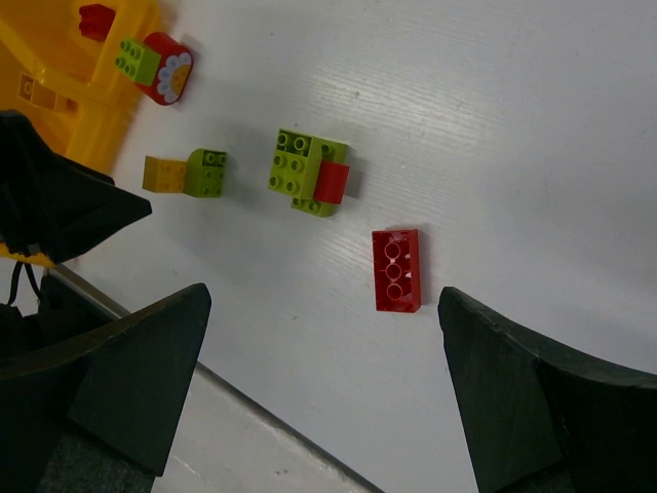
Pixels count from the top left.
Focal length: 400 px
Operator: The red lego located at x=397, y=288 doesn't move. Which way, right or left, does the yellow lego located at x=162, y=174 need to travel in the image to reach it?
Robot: Right
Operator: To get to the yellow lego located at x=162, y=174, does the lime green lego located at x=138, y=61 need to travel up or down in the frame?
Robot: Down
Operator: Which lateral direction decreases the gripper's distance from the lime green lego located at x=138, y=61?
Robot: Left
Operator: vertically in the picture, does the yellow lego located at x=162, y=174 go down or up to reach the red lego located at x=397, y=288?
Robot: Down
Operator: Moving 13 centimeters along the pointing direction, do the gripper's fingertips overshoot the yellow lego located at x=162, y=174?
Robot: No
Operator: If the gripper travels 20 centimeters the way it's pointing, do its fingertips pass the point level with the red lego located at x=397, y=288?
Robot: Yes
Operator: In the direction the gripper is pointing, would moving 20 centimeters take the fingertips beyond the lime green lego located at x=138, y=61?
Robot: No
